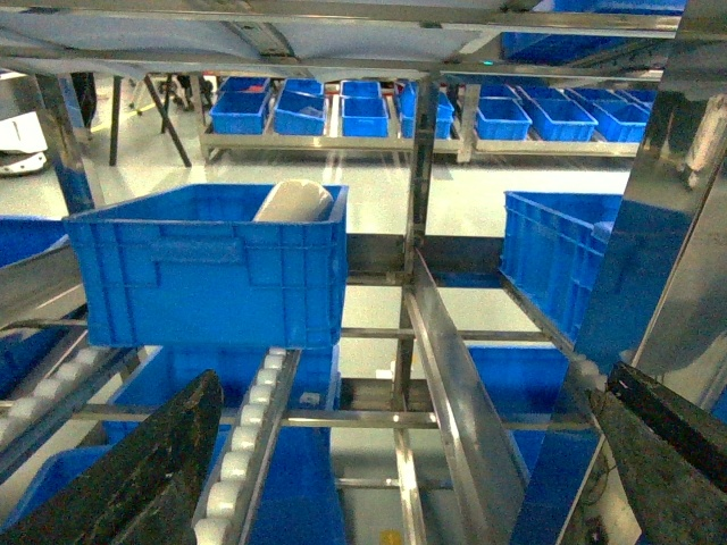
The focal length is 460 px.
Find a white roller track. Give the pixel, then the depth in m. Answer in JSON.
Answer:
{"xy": [244, 454], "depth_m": 0.404}

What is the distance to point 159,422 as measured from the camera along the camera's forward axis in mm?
80

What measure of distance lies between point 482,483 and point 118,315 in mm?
442

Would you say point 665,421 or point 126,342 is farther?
point 126,342

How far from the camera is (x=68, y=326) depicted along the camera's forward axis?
0.747 meters

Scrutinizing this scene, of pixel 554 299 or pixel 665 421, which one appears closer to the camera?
pixel 665 421

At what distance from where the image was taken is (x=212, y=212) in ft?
3.014

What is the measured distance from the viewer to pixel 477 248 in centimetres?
93.0

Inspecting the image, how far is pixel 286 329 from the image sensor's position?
560 mm

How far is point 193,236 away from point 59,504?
1.576 feet

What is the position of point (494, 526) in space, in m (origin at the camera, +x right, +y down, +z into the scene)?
(0.093, 0.188, 0.357)

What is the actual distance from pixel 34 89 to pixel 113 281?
48.7cm

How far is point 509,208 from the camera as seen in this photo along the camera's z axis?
906 mm

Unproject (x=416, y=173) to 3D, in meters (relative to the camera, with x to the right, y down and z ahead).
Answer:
(0.080, -0.216, 0.886)

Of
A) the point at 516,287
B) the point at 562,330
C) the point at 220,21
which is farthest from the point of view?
the point at 516,287

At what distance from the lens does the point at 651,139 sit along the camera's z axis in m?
0.161

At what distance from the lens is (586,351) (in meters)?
0.201

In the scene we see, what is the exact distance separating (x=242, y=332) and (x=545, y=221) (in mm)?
481
